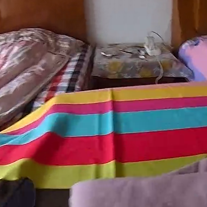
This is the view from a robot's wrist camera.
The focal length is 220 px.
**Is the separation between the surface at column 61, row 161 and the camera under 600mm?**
Yes.

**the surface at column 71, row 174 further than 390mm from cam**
No.

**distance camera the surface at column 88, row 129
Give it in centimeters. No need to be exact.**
39cm from the camera.

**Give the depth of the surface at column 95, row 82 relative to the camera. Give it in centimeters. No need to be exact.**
124cm or so.

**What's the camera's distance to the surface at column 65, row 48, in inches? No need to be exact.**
About 51in from the camera.

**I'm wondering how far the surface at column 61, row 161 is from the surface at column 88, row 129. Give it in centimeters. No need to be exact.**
Around 9cm.

